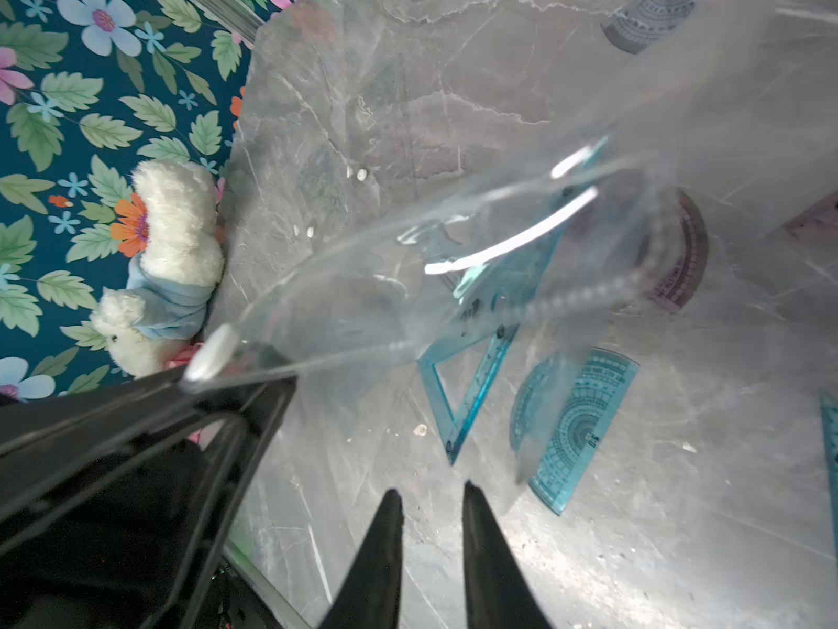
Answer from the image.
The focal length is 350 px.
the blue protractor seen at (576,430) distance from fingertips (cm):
16
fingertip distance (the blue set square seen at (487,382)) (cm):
16
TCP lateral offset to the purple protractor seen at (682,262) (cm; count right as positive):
+15
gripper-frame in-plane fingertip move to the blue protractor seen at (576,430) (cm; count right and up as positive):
[+9, -7]
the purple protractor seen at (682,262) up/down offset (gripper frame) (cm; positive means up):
+2
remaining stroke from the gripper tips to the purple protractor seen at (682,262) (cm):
13
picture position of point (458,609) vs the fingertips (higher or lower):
lower
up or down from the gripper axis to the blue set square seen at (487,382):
down
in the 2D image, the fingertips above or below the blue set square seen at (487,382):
below
